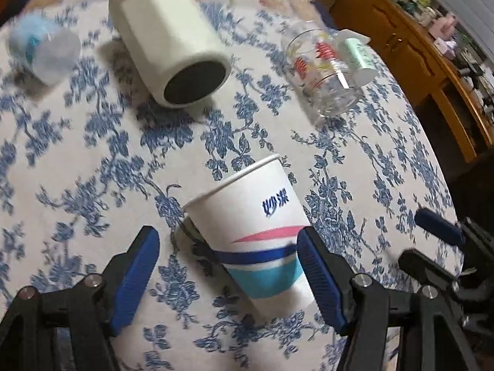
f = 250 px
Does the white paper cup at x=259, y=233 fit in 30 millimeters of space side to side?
Nope.
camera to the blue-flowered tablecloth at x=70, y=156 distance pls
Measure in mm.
166 millimeters.
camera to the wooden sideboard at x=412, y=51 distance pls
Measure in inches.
38.3 inches.
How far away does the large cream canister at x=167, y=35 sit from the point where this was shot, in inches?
6.2 inches.
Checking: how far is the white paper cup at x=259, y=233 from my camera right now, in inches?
4.7 inches.
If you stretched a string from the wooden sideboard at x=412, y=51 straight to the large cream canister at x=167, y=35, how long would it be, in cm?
143.0 centimeters.
